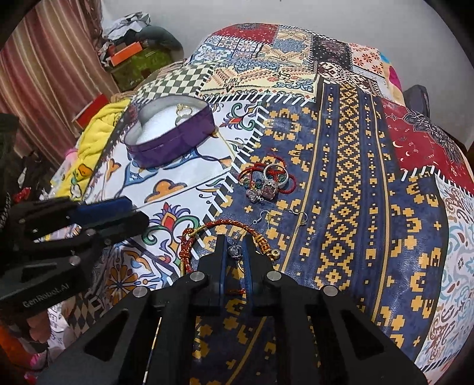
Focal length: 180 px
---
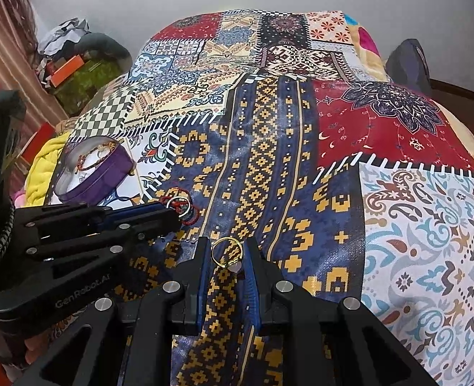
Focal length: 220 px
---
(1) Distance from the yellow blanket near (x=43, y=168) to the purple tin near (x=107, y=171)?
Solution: 17.7 inches
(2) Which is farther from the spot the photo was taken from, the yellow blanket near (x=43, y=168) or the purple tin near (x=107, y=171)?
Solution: The yellow blanket
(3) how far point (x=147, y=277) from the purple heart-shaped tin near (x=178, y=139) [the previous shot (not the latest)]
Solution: 5.1 inches
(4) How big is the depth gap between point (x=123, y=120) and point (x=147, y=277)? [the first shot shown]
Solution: 6.5 inches
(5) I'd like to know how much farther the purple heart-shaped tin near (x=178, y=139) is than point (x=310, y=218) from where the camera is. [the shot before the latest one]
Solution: 1.5 inches
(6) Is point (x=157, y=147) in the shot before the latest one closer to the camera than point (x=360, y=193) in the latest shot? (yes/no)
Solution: No
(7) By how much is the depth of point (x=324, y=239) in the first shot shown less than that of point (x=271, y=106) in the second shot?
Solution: 3.8 inches
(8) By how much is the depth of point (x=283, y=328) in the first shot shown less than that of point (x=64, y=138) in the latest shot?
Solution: 16.6 inches
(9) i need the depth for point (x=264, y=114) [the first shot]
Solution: 7.6 inches
